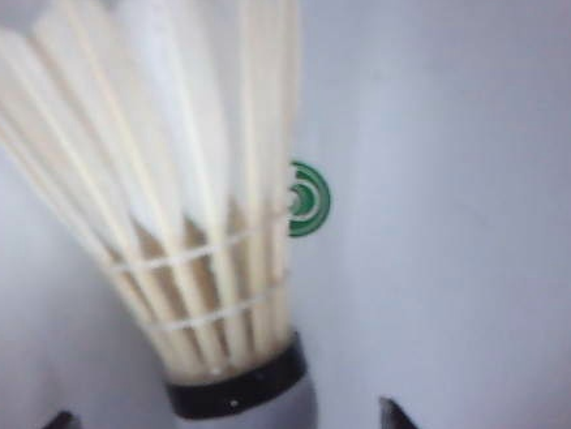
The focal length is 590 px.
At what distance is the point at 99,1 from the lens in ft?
0.456

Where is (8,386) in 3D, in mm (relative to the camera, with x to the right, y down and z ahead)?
(-54, 34, 119)

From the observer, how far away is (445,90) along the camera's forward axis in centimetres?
14.9

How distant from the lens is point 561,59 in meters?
0.156

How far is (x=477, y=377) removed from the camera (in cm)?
13.4

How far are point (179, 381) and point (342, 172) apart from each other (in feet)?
0.203

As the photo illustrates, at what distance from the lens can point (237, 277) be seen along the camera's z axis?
0.100 metres

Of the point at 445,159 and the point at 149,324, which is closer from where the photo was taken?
the point at 149,324

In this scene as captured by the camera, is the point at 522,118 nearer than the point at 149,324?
No

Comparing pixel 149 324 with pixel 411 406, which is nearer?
pixel 149 324

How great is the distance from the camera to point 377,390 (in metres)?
0.130

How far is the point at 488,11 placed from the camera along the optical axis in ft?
0.512

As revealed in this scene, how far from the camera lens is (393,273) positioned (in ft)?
0.446

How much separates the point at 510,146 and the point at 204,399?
0.097m

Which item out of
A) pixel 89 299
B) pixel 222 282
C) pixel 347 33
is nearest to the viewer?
pixel 222 282

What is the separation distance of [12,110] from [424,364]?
0.097 metres

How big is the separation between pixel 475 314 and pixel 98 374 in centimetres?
8.3

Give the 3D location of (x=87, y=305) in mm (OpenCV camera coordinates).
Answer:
(-41, 19, 124)

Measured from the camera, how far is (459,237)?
0.461ft

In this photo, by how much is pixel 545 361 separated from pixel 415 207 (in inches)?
1.78

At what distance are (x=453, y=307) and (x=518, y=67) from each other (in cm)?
6.6

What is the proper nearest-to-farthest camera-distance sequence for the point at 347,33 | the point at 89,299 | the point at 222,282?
the point at 222,282 → the point at 89,299 → the point at 347,33

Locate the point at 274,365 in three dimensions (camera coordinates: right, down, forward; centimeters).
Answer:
(-0.2, 2.6, 10.3)
